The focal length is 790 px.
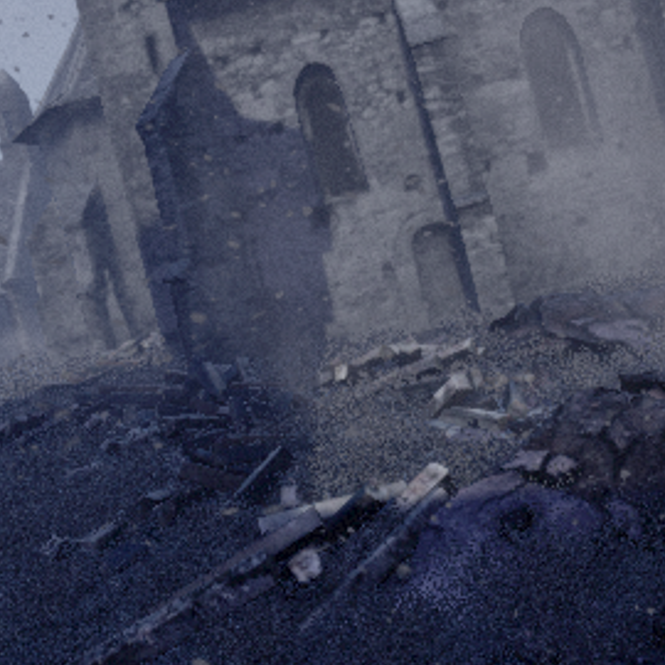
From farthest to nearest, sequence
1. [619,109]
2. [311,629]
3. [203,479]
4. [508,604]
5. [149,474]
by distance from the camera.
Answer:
[619,109]
[149,474]
[203,479]
[311,629]
[508,604]

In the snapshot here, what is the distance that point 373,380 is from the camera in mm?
10413

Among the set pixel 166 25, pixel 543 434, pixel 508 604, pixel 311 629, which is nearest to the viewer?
pixel 508 604

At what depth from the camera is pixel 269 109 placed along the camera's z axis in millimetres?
14550

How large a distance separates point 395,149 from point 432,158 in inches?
28.3

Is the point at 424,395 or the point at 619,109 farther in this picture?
the point at 619,109

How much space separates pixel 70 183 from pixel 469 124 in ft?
43.3

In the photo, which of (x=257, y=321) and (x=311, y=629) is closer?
(x=311, y=629)

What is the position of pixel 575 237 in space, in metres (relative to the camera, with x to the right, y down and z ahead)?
(4.56, -1.84, 14.56)

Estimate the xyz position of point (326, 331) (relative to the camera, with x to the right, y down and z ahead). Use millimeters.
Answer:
(-98, -103, 15140)

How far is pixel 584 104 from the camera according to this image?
14542 mm

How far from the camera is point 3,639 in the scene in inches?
216

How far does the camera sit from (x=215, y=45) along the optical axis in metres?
14.4

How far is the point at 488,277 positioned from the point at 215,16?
7057 mm

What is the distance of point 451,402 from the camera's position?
28.0 ft

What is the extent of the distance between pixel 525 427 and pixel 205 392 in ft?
20.2

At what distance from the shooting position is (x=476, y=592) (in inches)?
178

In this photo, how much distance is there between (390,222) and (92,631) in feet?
34.5

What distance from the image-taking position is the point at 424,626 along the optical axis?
4054mm

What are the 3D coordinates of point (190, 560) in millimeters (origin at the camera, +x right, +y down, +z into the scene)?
(-1011, 1600, 5897)

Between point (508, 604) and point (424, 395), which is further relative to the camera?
point (424, 395)

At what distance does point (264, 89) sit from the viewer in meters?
14.5

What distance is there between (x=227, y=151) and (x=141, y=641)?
11.1m
